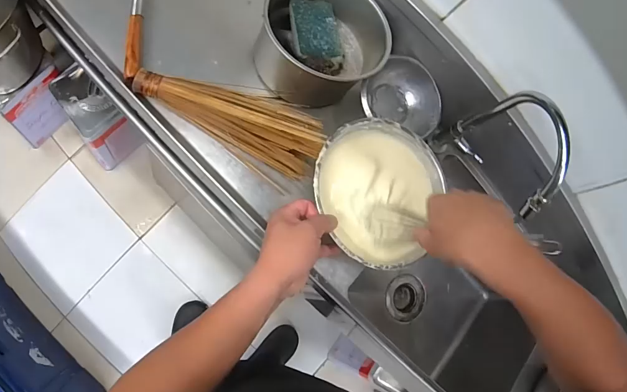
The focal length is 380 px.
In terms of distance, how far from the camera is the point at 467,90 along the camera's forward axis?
599mm

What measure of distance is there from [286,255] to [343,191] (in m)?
0.16

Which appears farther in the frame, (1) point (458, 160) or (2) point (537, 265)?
(1) point (458, 160)

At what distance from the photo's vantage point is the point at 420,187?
1.893ft

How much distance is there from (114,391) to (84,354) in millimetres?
1039

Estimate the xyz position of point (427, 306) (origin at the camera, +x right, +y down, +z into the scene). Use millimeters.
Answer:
(295, 283, 930)

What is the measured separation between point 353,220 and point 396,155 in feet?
0.40

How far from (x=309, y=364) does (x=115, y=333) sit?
715 mm

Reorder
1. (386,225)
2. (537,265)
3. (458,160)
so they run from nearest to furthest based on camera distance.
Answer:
(537,265), (386,225), (458,160)

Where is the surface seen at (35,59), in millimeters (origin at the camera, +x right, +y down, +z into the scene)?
(-786, -391, 831)

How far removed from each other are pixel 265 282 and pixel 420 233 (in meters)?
0.19

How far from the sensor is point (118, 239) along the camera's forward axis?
1.16 meters

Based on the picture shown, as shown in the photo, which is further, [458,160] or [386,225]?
[458,160]

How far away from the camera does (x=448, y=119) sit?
0.64m

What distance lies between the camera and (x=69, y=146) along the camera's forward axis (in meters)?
1.18

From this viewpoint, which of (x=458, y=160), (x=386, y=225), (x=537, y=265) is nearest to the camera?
(x=537, y=265)

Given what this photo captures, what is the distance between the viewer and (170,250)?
1219mm

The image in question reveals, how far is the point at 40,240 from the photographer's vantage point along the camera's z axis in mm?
1052

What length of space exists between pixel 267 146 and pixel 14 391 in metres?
0.79

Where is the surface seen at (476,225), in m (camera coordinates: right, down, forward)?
(0.156, 0.028, 0.342)

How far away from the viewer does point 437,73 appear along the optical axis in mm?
609

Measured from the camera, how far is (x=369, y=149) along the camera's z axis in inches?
21.83
